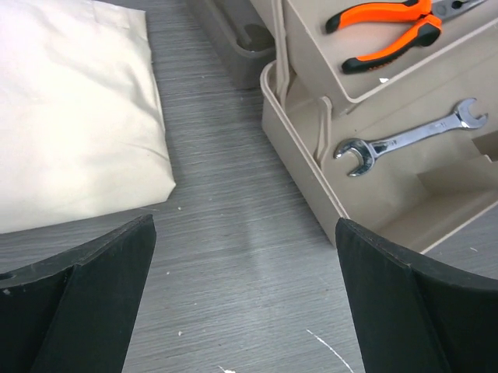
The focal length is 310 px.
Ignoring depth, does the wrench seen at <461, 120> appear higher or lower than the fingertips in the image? The wrench seen at <461, 120> is higher in the image.
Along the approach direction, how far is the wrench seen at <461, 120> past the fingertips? Ignoring sideways offset, the wrench seen at <461, 120> is ahead of the fingertips along the tool axis by 9.7 inches.
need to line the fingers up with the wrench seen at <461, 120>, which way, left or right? Compared with the jaws, the wrench seen at <461, 120> is off to the right.
